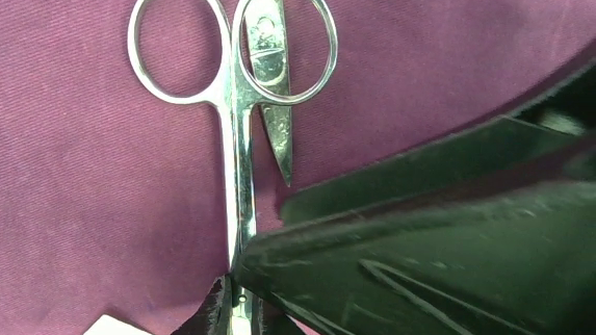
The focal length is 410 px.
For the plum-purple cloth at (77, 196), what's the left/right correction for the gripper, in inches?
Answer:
left: 2.0 inches
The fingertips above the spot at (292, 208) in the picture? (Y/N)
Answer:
N
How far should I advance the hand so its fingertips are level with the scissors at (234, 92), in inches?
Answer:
0.9 inches
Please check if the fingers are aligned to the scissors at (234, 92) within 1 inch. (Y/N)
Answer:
N
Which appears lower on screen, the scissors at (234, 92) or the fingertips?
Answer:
the fingertips
